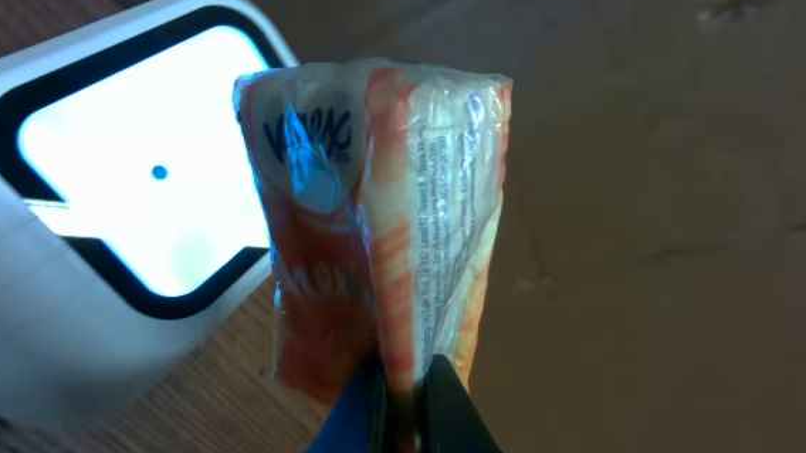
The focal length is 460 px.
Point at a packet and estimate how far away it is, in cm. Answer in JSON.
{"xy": [375, 132], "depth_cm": 6.9}
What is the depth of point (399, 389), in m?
0.077
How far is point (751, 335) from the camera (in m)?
0.222
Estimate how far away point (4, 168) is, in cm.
10.5
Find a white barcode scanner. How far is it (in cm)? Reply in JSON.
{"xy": [117, 229], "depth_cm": 12.1}
